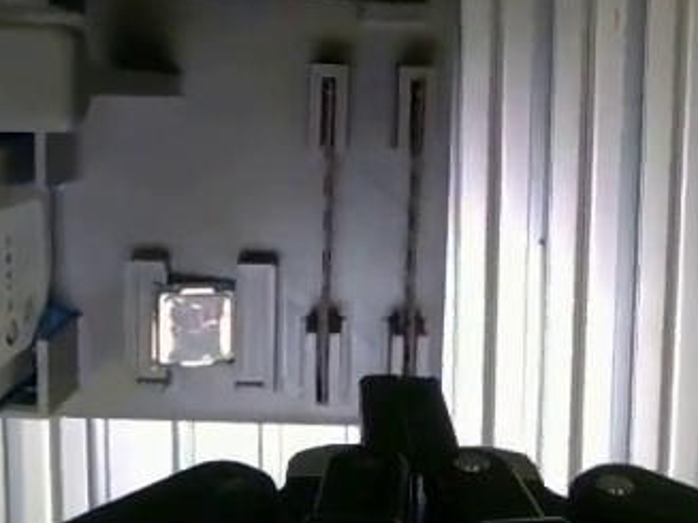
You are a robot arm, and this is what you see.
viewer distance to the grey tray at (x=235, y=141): 35.9 cm.
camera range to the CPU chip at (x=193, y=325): 36.6 cm.
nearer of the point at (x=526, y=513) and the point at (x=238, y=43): The point at (x=526, y=513).
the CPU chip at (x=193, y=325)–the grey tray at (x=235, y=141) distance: 8.1 cm.
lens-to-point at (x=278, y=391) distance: 37.9 cm.
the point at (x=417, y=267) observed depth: 37.1 cm.
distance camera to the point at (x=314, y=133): 35.2 cm.
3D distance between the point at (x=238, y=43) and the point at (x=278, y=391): 15.2 cm.
